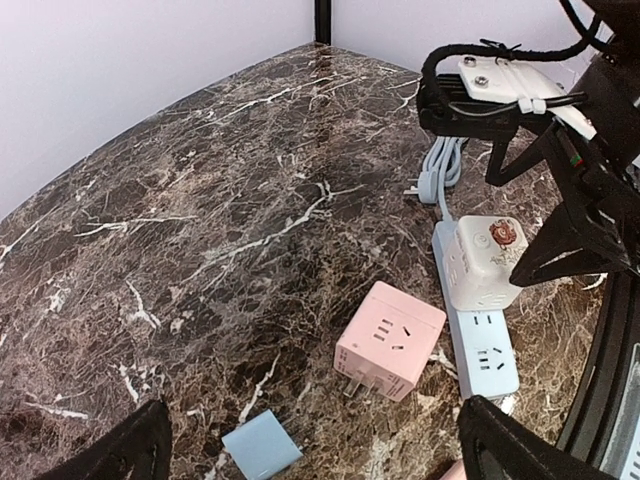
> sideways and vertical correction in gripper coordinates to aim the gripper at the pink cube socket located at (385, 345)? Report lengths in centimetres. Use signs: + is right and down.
(5, 6)
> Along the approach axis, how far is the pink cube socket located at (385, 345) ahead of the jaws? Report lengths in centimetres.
11
